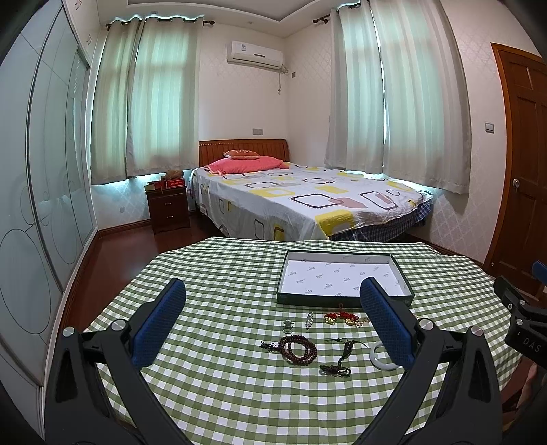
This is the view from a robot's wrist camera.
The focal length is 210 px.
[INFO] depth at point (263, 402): 0.23 m
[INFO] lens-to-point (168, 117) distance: 2.06 m
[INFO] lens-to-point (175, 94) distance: 2.00 m
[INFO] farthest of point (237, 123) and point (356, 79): point (237, 123)
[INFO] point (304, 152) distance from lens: 2.88 m
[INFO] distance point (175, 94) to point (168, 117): 0.30 m
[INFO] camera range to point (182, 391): 0.23 m
